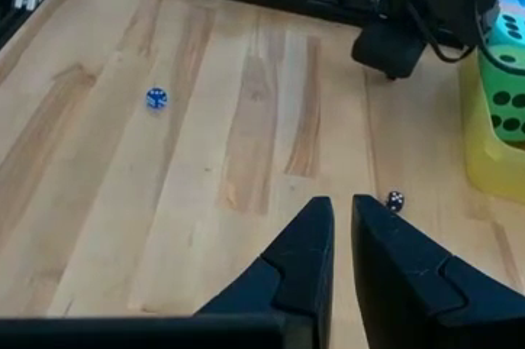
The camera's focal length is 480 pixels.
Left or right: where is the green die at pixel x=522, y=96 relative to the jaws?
right
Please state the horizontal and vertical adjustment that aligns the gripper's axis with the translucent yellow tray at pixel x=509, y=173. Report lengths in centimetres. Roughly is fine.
right by 18 centimetres, down by 13 centimetres
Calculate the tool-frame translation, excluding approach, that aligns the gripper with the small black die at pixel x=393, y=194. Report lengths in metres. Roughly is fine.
right by 0.07 metres, down by 0.14 metres
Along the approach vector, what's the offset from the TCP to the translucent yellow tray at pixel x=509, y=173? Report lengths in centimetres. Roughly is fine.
around 32 centimetres
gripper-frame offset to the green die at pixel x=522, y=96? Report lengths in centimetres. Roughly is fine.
right by 21 centimetres, down by 7 centimetres, forward by 36 centimetres
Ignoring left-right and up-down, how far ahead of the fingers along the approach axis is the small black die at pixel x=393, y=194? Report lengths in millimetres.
around 288 millimetres
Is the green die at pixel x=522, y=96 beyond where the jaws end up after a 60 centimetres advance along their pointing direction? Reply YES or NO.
NO
